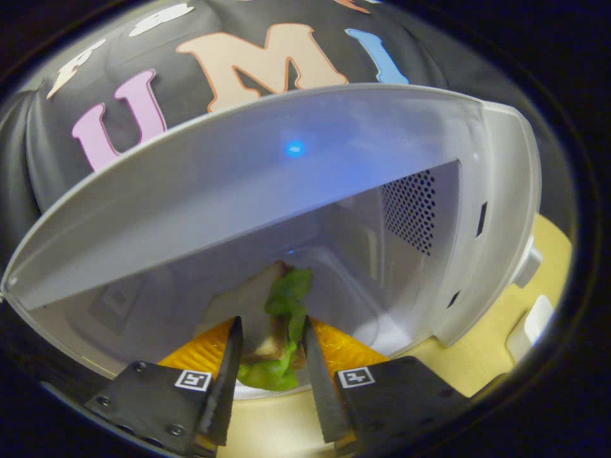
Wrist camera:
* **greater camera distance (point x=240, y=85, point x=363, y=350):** point x=240, y=85
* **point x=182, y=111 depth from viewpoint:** 0.315 meters
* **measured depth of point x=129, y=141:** 0.295 meters
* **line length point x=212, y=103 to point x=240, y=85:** 0.078 meters
